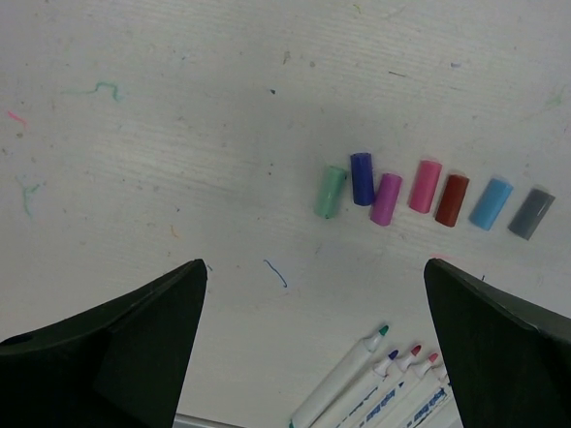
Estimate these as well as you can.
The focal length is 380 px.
Question: Looking at the image, is the blue cap @ (491, 200) situated on the gripper's left or right?
Answer: Right

Question: Quick one: fingertip distance to the white pen @ (328, 389), in cm?
Answer: 17.5 centimeters

Question: How far ahead of the fingertips, along the gripper's axis, is the blue cap @ (491, 200), in cm?
Answer: 6.4 centimeters

